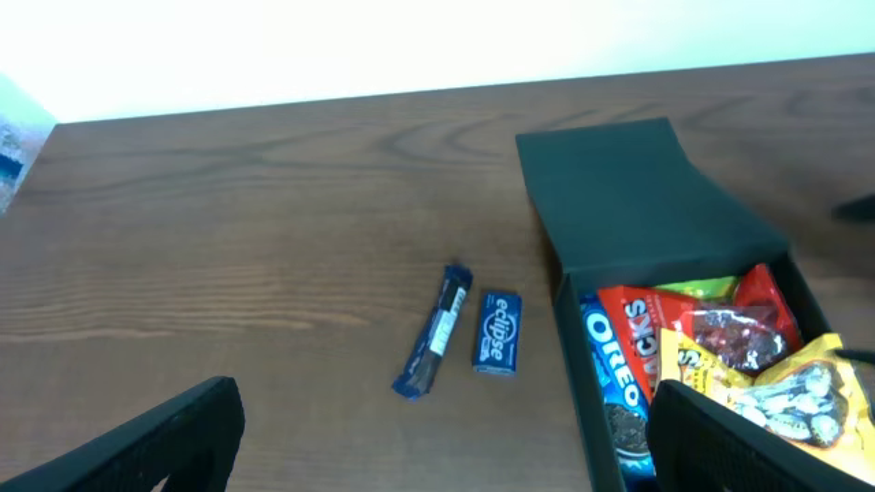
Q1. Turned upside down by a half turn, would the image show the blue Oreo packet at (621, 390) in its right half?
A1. no

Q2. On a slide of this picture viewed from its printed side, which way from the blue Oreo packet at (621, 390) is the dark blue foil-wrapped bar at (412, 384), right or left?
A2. left

